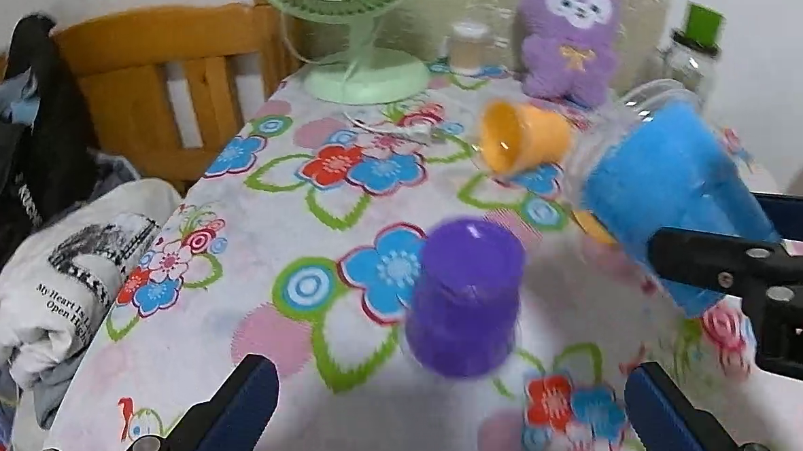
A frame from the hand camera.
Prompt: If the image is read out row by row starting from the top, is the purple plush toy reached before the purple cup at pixel (465, 299)?
Response: Yes.

Prompt: If pixel size alone were used to judge real size, would that method underestimate or overestimate the orange cup at pixel (518, 137) relative to the purple cup at pixel (465, 299)?
Response: Underestimate.

Prompt: On a crowded shelf, which would be harder to squeeze into a gap, the purple cup at pixel (465, 299) or the purple plush toy?
Response: The purple plush toy.

Prompt: Is a small cleared corner of the counter enough for the purple cup at pixel (465, 299) if it's enough for the purple plush toy?
Response: Yes.

Prompt: A tight bounding box around the purple cup at pixel (465, 299) must grow to also include the blue cup at pixel (650, 171). Which side edge has to be pushed outward, the right or left one?
Response: Right.

Prompt: Which way, right or left in the image, would the blue cup at pixel (650, 171) be shoved if the purple cup at pixel (465, 299) were pushed straight into it?
Response: Right.

